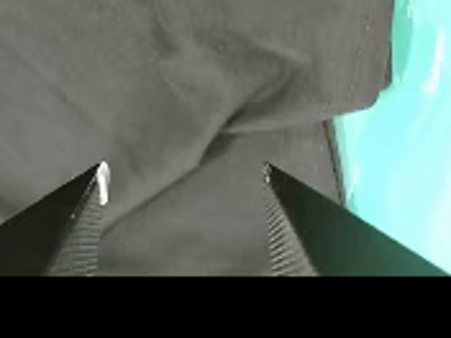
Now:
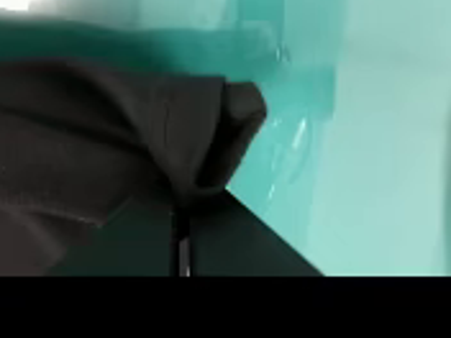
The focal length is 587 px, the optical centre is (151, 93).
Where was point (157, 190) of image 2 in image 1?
on the gripper
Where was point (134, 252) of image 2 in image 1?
on the gripper
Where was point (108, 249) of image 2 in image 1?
on the gripper
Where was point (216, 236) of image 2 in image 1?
on the gripper
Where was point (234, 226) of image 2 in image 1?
on the gripper
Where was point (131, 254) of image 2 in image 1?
on the gripper
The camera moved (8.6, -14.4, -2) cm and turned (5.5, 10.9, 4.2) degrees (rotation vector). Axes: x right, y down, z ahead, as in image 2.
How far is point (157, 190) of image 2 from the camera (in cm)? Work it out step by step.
Match in image 1: it moves with the camera, so can't triangulate
Depth by eye ≈ 17.6 cm
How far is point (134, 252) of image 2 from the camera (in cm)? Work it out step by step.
Match in image 1: it moves with the camera, so can't triangulate
Depth by eye ≈ 13.6 cm
